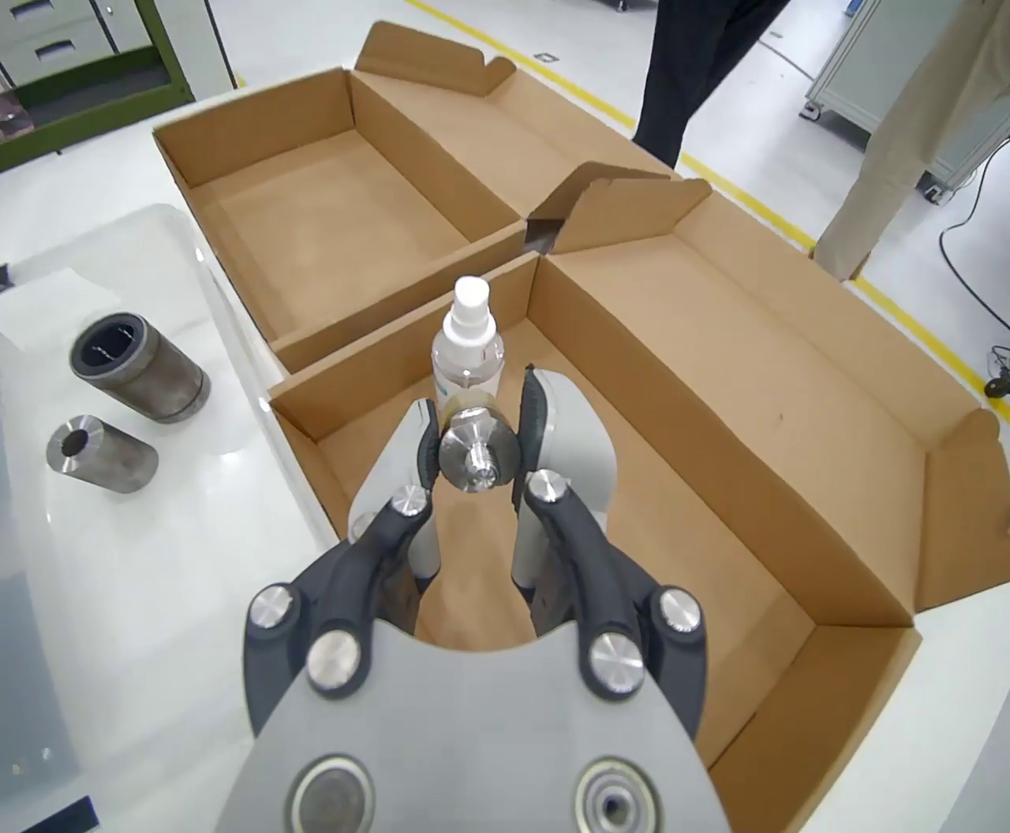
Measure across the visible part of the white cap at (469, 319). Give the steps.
Real size ≈ 3.8 cm
Edges: (469, 276), (469, 356)
Size in pixels = 356 - 276 = 80 px
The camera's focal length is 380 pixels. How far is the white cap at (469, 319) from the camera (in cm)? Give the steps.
Depth = focal length · real size / size in pixels = 380 · 3.8 / 80 = 18.1 cm
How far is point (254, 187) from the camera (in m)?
0.390
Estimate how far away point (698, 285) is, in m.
0.327
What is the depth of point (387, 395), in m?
0.285
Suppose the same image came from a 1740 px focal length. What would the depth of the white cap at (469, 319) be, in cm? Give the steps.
Depth = focal length · real size / size in pixels = 1740 · 3.8 / 80 = 82.7 cm
